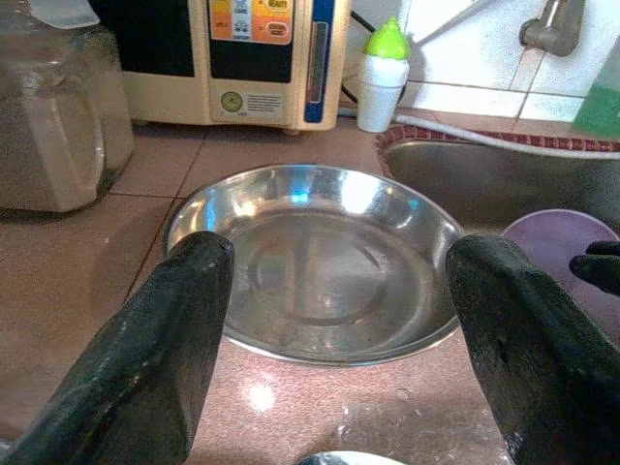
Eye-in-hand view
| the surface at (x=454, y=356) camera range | 213 millimetres |
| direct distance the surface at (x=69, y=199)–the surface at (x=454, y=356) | 259 millimetres |
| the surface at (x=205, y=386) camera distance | 81 millimetres |
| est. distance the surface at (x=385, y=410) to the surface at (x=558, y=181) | 448 millimetres |
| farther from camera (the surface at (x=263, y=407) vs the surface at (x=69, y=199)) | the surface at (x=69, y=199) |
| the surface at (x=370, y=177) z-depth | 283 millimetres |
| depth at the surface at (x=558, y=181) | 497 millimetres |
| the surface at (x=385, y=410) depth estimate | 184 millimetres |
